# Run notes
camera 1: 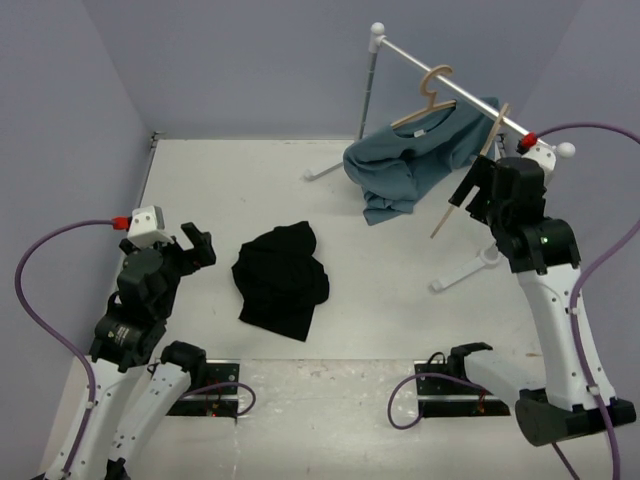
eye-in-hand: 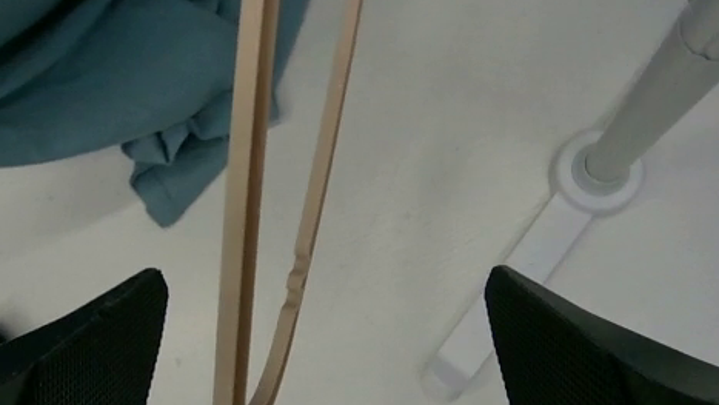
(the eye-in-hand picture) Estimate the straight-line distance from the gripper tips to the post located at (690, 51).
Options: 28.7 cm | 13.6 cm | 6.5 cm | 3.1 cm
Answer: 13.6 cm
